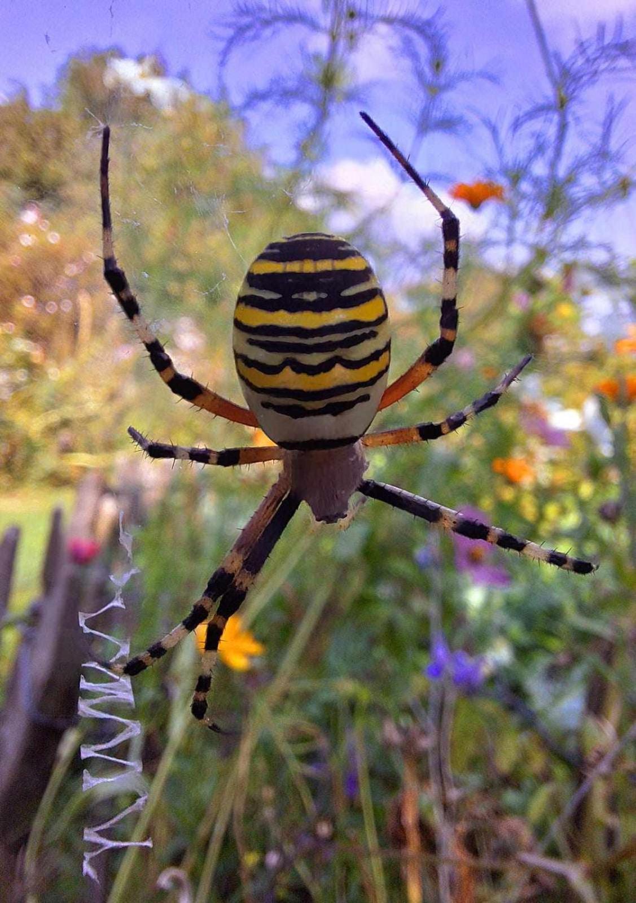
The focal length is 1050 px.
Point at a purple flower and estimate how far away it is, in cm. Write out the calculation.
Location: (478, 556)
Endpoints: (462, 509), (492, 585)
Size in the image = √((492 - 462)² + (585 - 509)²) = 82 px
Physical size ≈ 5.9 cm
Distance from the camera = focal length × physical size / size in the image = 1050 × 5.9 / 82 = 75.5 cm
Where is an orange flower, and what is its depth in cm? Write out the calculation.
Location: (233, 644)
Endpoints: (195, 628), (259, 655)
Size in the image = √((259 - 195)² + (655 - 628)²) = 69 px
Physical size ≈ 3.9 cm
Distance from the camera = focal length × physical size / size in the image = 1050 × 3.9 / 69 = 59.3 cm
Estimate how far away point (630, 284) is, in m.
0.615
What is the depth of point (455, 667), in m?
0.659
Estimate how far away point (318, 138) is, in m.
0.439
